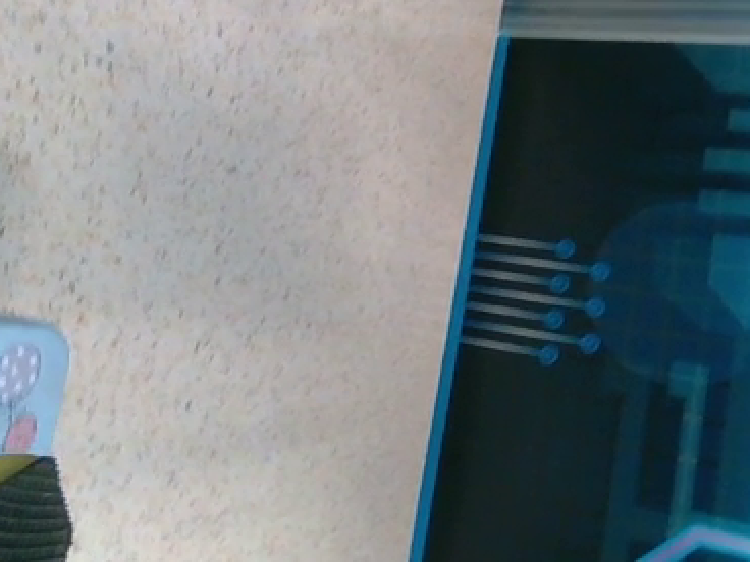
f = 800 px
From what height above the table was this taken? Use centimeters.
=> 26.3
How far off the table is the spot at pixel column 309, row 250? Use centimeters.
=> 0.0
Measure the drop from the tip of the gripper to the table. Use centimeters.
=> 23.2
